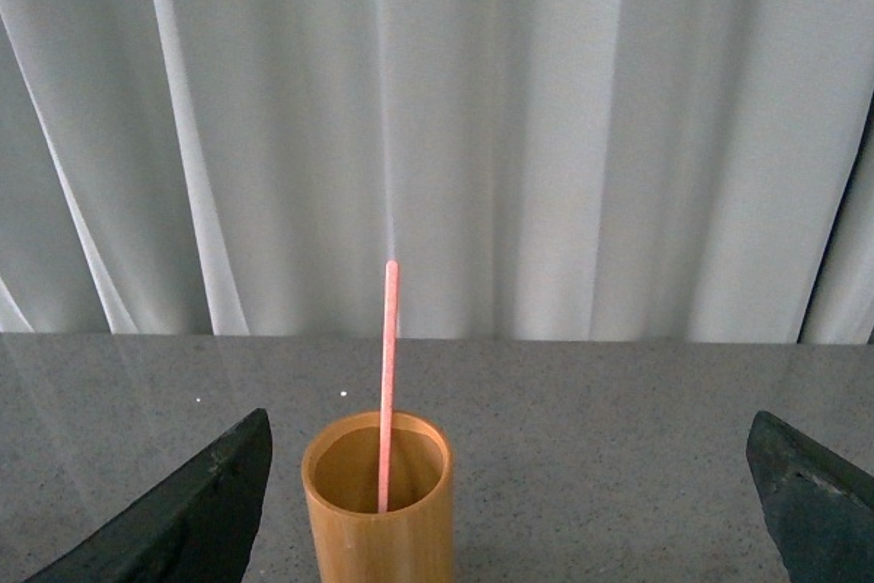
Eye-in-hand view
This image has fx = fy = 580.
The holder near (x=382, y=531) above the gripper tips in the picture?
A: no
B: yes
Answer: A
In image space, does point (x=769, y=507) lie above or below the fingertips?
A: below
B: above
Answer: A
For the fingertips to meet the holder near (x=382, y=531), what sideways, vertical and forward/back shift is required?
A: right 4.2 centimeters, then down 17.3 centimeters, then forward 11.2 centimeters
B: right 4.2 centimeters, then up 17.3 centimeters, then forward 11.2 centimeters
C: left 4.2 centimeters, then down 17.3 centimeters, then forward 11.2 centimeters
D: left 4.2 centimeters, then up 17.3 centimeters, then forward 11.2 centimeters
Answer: C
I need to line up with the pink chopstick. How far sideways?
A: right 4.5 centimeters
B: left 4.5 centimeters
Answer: B
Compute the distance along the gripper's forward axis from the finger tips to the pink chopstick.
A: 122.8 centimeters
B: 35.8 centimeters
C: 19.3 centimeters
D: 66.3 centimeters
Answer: C
